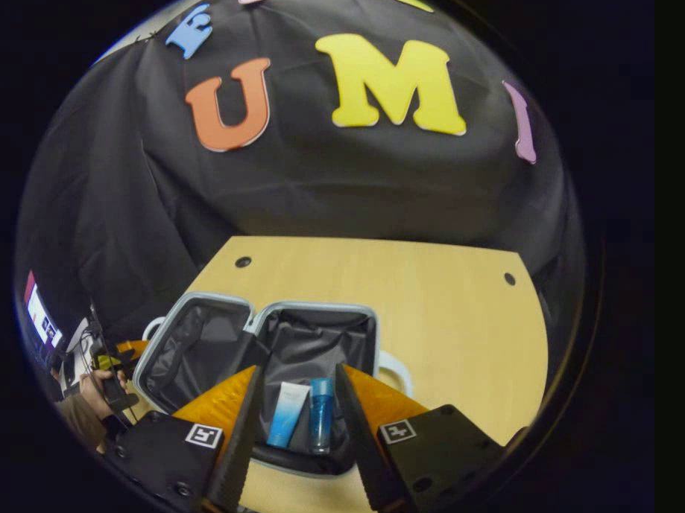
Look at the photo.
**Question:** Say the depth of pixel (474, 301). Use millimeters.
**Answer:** 496

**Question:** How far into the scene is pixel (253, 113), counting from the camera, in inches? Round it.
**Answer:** 21

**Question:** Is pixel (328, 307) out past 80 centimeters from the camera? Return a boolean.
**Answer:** false

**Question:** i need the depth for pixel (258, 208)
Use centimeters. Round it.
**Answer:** 71

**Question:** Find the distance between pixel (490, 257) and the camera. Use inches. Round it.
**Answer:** 24

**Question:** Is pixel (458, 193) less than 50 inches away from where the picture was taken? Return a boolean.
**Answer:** true

